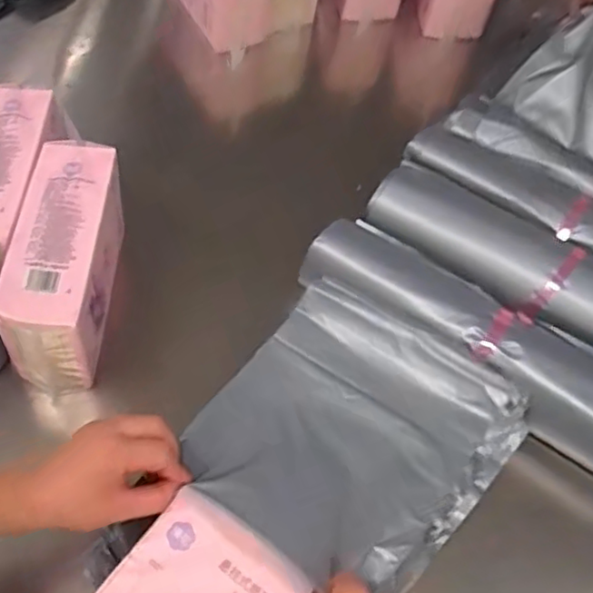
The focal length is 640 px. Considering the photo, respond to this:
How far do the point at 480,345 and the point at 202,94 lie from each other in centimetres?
59.4

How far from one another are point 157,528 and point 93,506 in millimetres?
56

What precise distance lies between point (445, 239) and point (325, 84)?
469mm

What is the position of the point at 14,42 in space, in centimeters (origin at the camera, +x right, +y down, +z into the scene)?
(-49.4, -44.2, 108.0)

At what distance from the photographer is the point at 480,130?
90.7 centimetres

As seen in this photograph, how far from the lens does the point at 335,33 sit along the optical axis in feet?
3.640

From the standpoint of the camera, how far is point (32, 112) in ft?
2.327

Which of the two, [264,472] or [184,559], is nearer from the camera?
[184,559]

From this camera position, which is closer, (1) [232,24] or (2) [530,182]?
(2) [530,182]

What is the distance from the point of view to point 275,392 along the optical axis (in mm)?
618

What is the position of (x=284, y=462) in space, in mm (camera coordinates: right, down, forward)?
(-13, 149, 563)

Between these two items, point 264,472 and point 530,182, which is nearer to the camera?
point 264,472

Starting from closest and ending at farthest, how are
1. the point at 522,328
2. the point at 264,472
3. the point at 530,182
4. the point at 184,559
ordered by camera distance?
the point at 184,559
the point at 264,472
the point at 522,328
the point at 530,182

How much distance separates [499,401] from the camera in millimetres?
661

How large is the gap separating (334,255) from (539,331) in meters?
0.217

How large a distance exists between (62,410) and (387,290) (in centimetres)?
38.7

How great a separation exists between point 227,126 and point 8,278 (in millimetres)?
564

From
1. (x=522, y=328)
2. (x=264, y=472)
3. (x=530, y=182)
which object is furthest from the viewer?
(x=530, y=182)

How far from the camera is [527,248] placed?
78.6cm

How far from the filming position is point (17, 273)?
1.937 feet

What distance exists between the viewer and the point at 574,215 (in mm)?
806

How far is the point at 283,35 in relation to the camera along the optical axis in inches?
42.03

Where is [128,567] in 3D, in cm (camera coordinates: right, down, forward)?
(-13.1, 21.3, 46.8)
